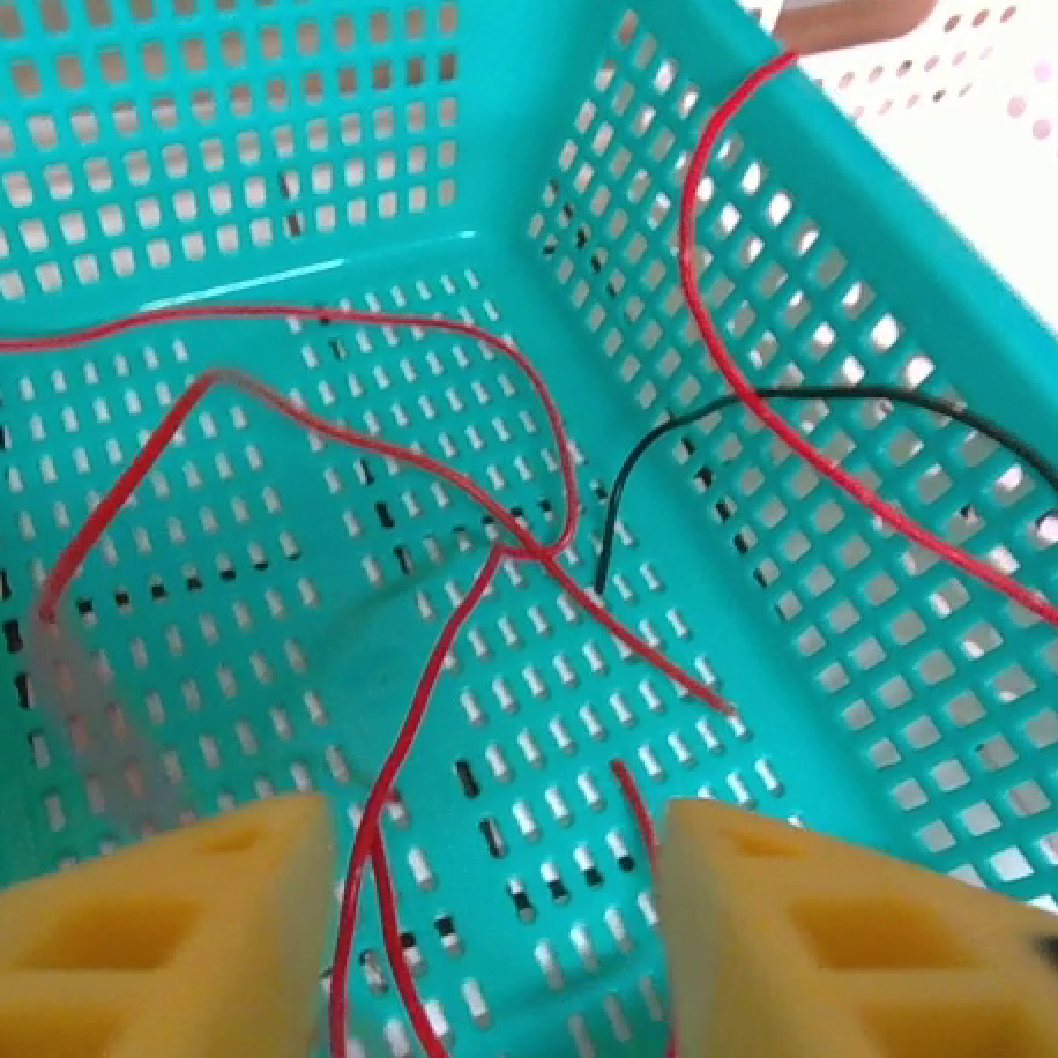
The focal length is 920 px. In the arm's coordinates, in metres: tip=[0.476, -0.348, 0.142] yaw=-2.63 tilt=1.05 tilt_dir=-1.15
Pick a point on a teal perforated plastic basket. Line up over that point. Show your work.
Teal perforated plastic basket: at (211, 135)
Going straight down, the gripper lands at: (397, 981)
Error right in the image: about -0.068 m
Error up in the image: about 0.206 m
Image right, in the arm's axes = (cos(yaw), sin(yaw)) = (cos(-2.63), sin(-2.63)) = (-0.872, -0.490)
Image up, in the arm's axes = (-sin(yaw), cos(yaw)) = (0.490, -0.872)
Move = error right * image right + error up * image up = -0.068 * (-0.872, -0.490) + 0.206 * (0.490, -0.872) = (0.160, -0.146) m
Target = tip + move = (0.476, -0.348) + (0.160, -0.146) = (0.636, -0.494) m
Distance to move = sqrt(0.160^2 + (-0.146)^2) = 0.217 m
Lined up already (within 0.02 m)? 0.217 >= 0.02, so no
